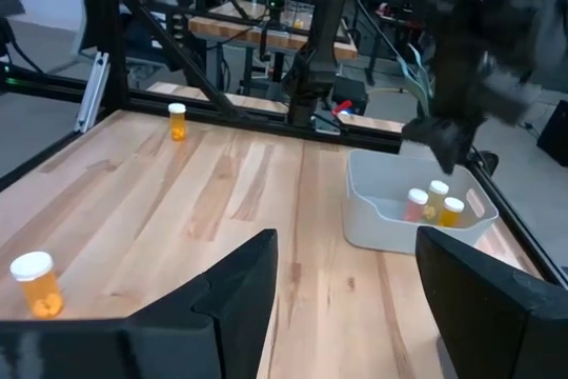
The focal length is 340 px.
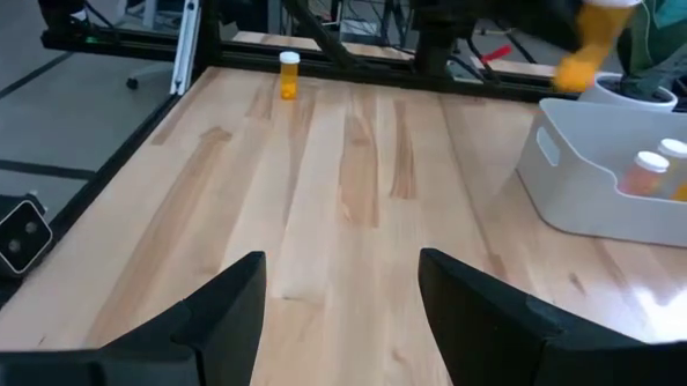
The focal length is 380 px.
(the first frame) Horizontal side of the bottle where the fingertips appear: left
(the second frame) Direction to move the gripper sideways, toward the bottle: right.
